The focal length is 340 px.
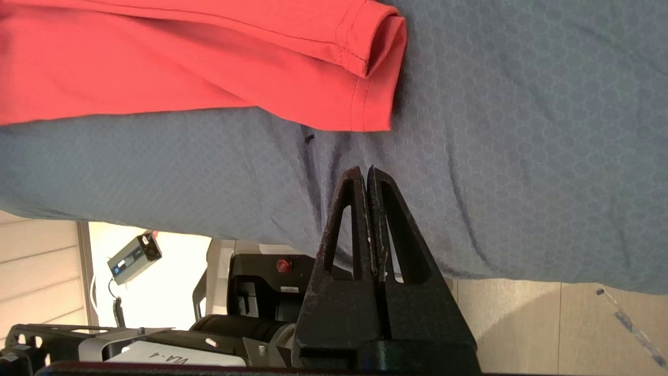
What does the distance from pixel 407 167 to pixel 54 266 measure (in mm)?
1489

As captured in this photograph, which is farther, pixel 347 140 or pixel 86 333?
pixel 86 333

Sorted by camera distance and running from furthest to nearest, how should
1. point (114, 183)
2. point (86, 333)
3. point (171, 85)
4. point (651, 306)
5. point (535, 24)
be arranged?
point (651, 306) > point (86, 333) > point (114, 183) > point (171, 85) > point (535, 24)

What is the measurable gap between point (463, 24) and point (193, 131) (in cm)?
21.2

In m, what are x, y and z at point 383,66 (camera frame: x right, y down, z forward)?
(0.027, -0.067, 0.184)

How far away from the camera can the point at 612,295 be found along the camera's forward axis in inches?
25.08

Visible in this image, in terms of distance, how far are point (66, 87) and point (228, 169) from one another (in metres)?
0.20

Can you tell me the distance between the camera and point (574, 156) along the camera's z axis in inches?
6.77

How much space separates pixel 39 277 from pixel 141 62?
131.5cm

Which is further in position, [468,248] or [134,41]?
[134,41]

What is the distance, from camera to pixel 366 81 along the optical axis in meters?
0.19

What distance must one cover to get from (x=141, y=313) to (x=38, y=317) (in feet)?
1.05

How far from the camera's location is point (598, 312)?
2.135 ft

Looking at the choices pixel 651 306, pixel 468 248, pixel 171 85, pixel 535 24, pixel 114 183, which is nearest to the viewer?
pixel 535 24

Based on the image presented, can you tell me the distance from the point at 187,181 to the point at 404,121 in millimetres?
201

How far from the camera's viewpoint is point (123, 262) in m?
1.17

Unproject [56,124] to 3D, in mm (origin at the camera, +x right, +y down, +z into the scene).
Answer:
(-292, -67, 351)

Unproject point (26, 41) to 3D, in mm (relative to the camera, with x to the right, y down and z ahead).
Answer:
(-317, -151, 346)

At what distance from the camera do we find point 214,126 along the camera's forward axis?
265 mm

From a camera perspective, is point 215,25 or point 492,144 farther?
point 215,25

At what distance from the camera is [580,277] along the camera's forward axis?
212mm

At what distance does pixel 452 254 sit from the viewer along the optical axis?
228 mm

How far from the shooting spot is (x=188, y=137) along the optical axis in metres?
0.28
